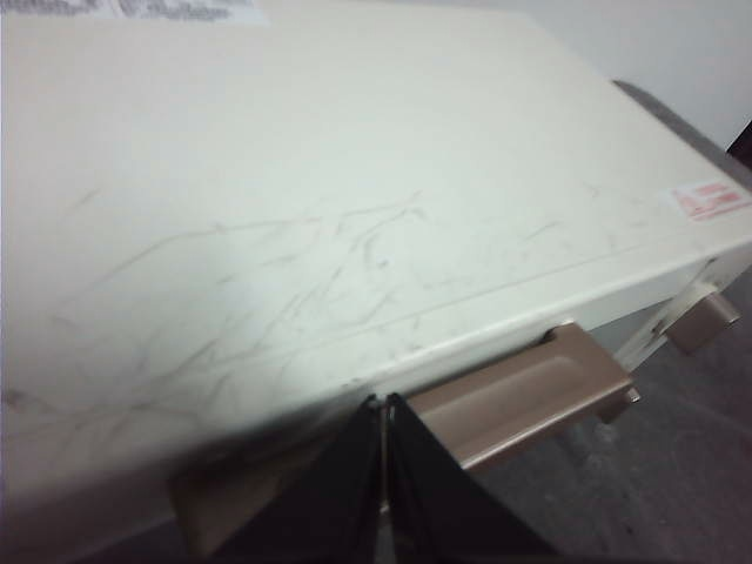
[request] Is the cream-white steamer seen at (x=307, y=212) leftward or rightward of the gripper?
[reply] left
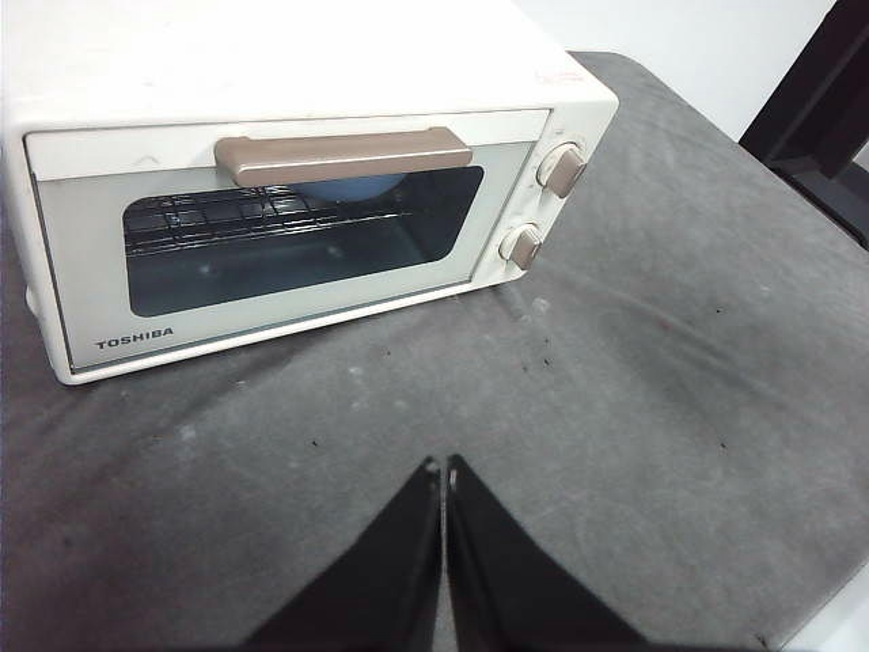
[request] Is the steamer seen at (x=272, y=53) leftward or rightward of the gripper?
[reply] left
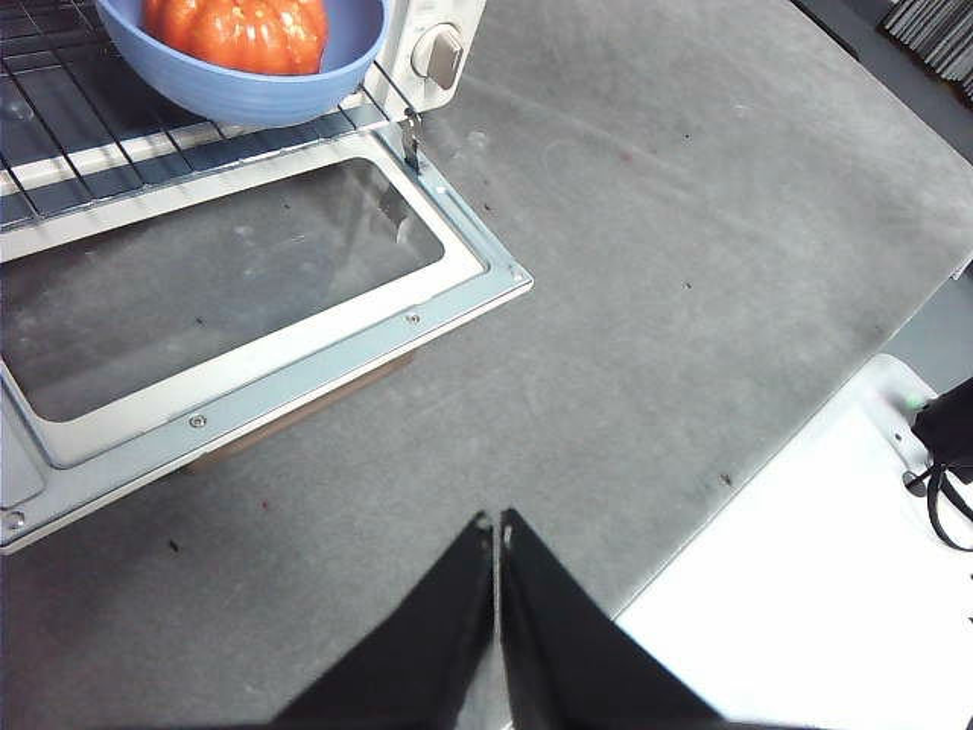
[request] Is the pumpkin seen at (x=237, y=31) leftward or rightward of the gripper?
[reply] left
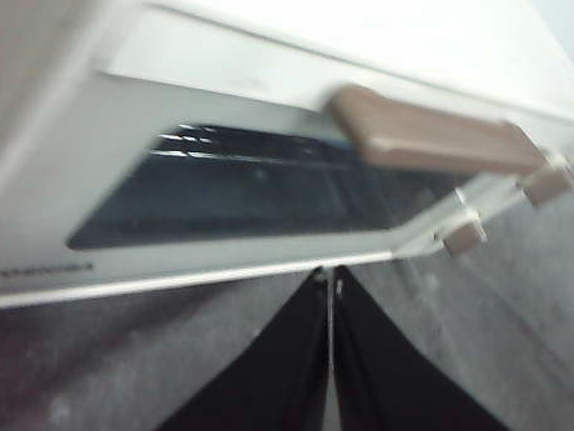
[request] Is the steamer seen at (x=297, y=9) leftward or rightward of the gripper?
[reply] left
